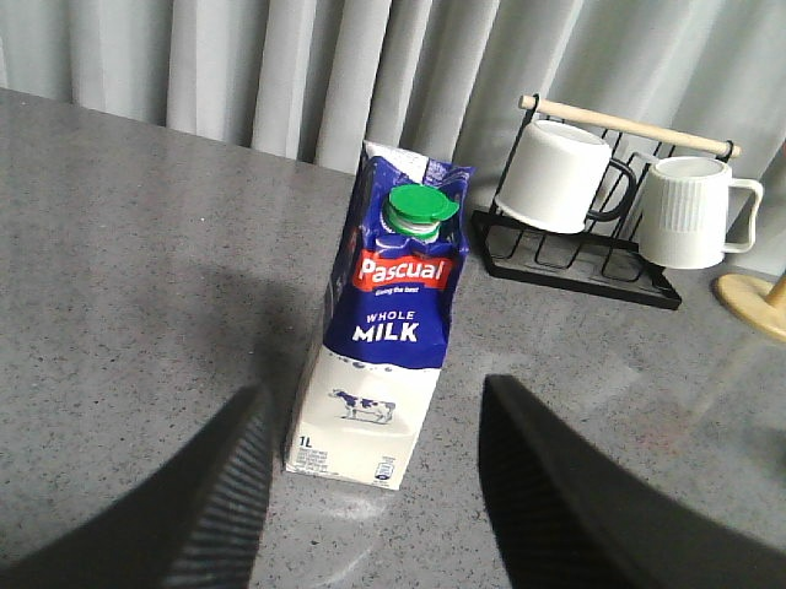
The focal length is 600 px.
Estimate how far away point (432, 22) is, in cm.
72.2
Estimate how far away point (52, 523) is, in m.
0.32
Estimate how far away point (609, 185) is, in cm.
66.7
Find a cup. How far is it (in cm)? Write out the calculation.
Position in the image: (558, 166)
Endpoints: (512, 159), (629, 207)
Size in pixels = √((629 - 512)² + (207 - 159)²) = 126 px
Actual size ≈ 13.0 cm
Distance = focal length × actual size / size in pixels = 600 × 13.0 / 126 = 61.9 cm
